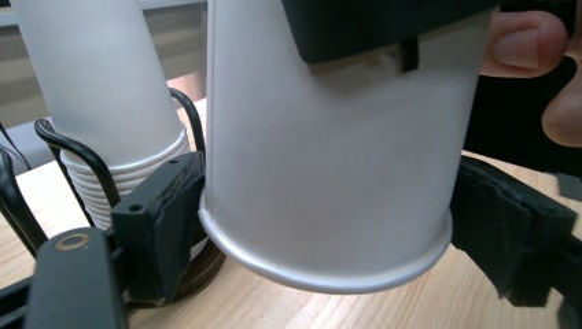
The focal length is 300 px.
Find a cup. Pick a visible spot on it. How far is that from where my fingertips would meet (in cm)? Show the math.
Where the fingertips would meet: at (316, 184), depth ≈ 11.4 cm
Cup: at (323, 150), depth ≈ 6.1 cm
Forward = object depth − fingertip depth = 6.1 − 11.4 = -5.3 cm
Right of the fingertips ≈ -0.3 cm
Down from the fingertips ≈ -1.0 cm
Total distance = √(forward² + right² + down²) = √((-5.3)² + (-0.3)² + (-1.0)²) = 5.4 cm
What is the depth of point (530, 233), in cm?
6.7
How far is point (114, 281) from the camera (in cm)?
5.4
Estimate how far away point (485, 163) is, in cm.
8.6
